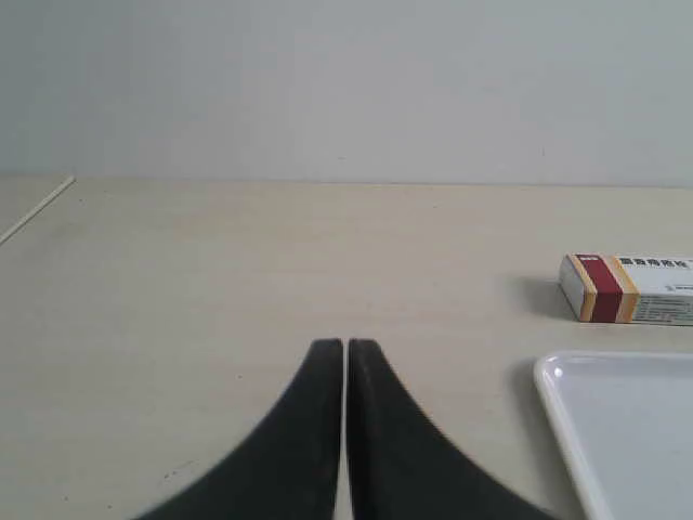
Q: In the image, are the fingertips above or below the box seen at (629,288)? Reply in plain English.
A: In the image, the fingertips are below the box seen at (629,288).
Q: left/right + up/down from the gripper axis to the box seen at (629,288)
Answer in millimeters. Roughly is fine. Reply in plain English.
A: Move 228 mm to the right and 120 mm down.
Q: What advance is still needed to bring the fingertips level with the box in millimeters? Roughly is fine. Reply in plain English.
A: Roughly 290 mm ahead of the tips.
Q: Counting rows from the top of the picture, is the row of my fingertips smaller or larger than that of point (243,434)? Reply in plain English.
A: The row number is smaller for the fingertips.
